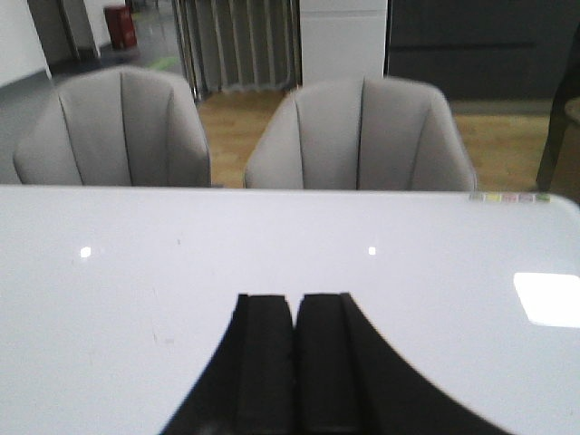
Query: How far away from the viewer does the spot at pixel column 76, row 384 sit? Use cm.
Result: Roughly 52.1 cm
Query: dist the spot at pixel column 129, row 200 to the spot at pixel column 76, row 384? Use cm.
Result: Roughly 43.4 cm
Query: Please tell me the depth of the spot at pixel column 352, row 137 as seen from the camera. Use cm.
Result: Roughly 100.5 cm
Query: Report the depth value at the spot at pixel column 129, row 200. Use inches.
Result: Roughly 35.0 in
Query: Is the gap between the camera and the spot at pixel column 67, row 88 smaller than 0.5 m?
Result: No
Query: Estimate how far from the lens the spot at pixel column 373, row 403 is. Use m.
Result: Roughly 0.076 m
